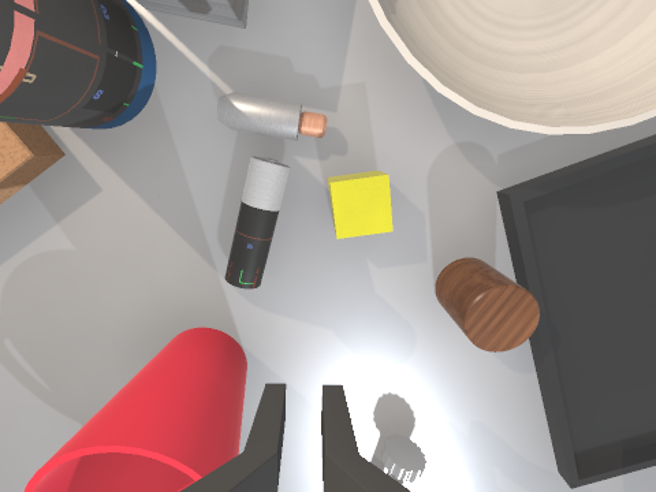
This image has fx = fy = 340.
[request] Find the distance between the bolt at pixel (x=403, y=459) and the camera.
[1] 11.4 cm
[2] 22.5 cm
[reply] 2
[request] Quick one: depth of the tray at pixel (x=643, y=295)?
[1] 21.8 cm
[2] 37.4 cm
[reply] 1
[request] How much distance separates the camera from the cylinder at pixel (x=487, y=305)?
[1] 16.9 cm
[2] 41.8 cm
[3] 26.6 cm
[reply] 1
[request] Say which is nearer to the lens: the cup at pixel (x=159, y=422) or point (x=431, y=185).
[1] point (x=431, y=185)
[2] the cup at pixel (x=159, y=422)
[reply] 2
